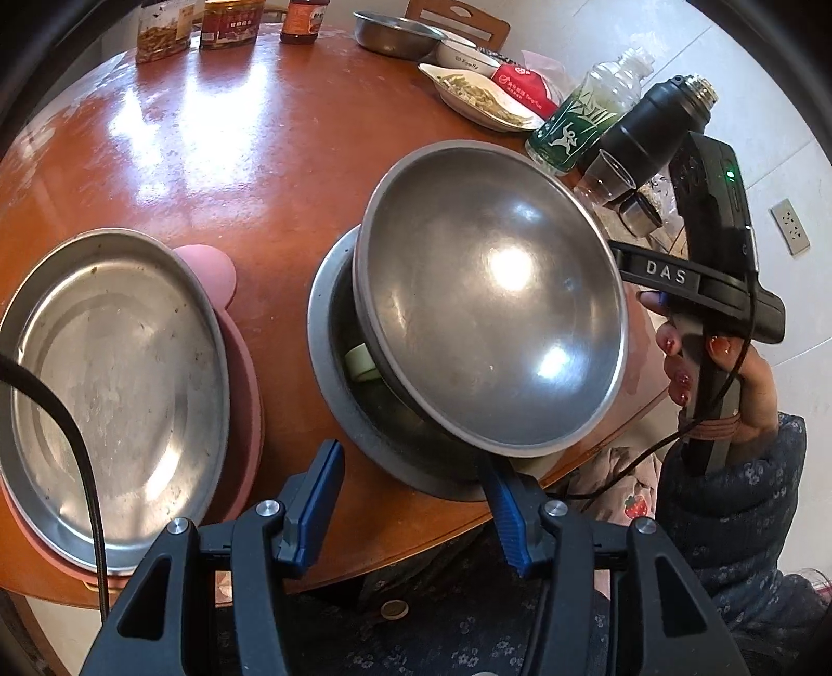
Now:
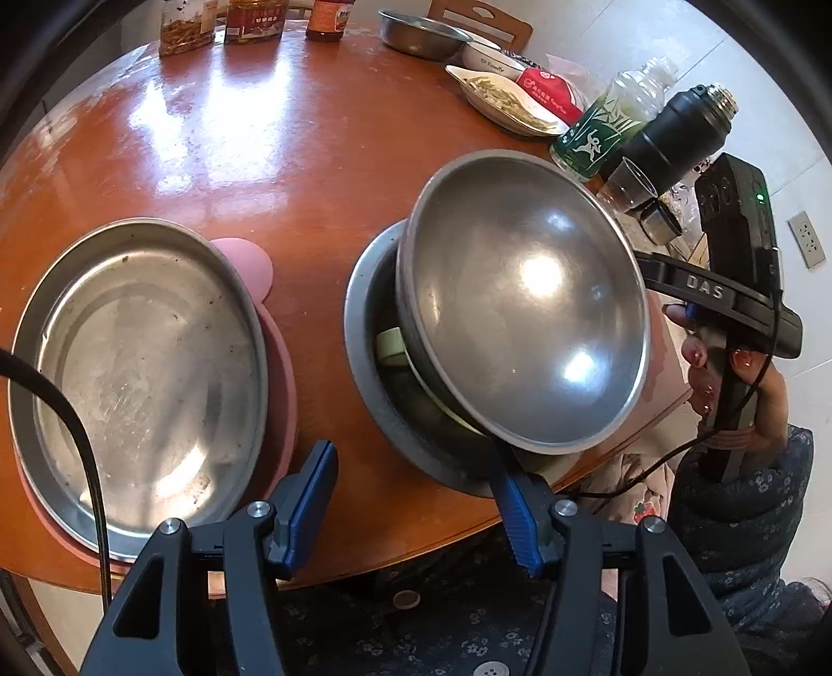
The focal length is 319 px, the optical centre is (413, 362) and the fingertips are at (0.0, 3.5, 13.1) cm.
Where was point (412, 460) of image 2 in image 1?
[382, 465]
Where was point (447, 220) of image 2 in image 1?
[406, 216]
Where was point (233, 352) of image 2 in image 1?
[198, 360]
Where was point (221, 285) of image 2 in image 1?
[185, 293]
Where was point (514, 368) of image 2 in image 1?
[486, 368]
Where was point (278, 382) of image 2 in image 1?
[242, 389]
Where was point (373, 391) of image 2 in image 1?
[338, 395]
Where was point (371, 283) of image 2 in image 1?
[335, 283]
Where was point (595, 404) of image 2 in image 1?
[572, 400]
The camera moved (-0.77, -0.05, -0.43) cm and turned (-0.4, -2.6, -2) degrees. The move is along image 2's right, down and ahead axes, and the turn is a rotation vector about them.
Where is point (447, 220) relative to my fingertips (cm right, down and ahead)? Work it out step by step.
Same point in image 1: (406, 216)
Lens distortion: too large to triangulate
Estimated depth ≈ 11.5 cm
Right of the camera ≈ 1.3 cm
Down from the camera ≈ -5.5 cm
Offset = (right, down, depth) − fingertips = (1.3, -5.5, 11.5) − (0.0, 3.5, 13.1) = (1.3, -9.0, -1.6) cm
Would closing now pinch that exact spot? no
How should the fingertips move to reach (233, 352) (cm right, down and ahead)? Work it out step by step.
Same point in image 1: (198, 360)
Lens distortion: too large to triangulate
Estimated depth ≈ 11.6 cm
Right of the camera ≈ -7.4 cm
Down from the camera ≈ -0.4 cm
Offset = (right, down, depth) − fingertips = (-7.4, -0.4, 11.6) − (0.0, 3.5, 13.1) = (-7.4, -3.9, -1.5) cm
Would closing now pinch that exact spot? no
